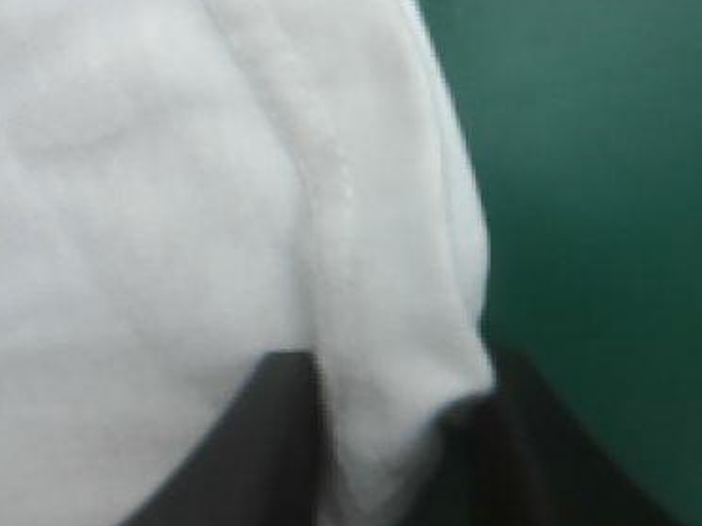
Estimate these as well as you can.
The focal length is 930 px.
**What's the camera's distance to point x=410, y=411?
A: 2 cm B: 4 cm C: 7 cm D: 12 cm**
D

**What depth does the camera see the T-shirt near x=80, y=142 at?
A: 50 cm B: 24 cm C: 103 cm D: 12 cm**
D

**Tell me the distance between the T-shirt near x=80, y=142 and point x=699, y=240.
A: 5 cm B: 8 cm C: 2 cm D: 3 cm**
B

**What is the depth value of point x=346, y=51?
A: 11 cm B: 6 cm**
A

